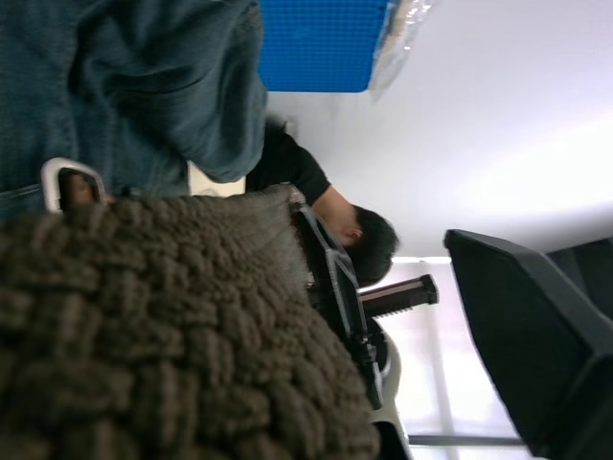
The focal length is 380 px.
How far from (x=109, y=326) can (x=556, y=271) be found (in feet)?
0.248

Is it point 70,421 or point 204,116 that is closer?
point 70,421

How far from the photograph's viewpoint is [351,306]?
142 millimetres

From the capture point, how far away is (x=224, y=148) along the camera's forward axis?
1.128ft

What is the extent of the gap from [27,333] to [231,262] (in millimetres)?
34

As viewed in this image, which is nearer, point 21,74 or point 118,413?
point 118,413

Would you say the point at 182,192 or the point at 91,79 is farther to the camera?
the point at 182,192

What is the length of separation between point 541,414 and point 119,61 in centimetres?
24.6

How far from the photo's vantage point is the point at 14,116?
170 mm

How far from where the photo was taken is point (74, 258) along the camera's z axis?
5.6cm

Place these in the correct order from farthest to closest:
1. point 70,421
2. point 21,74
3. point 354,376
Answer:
1. point 21,74
2. point 354,376
3. point 70,421

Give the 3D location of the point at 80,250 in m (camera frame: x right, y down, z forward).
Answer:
(-0.034, 0.003, 0.058)

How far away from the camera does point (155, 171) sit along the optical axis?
0.283 meters

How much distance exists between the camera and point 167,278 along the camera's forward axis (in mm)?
60

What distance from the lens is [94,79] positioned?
0.688 ft

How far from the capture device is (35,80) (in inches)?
7.01

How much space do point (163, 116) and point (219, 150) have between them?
3.43 inches

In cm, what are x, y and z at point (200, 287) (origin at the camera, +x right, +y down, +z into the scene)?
(-1.7, 1.0, 6.2)

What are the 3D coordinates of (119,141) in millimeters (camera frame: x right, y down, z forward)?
(-119, -56, 241)

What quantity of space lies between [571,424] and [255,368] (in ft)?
0.194

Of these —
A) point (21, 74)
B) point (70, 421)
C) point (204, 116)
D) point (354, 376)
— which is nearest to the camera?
point (70, 421)

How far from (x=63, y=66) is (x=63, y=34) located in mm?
15

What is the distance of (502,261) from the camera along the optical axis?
2.90 inches
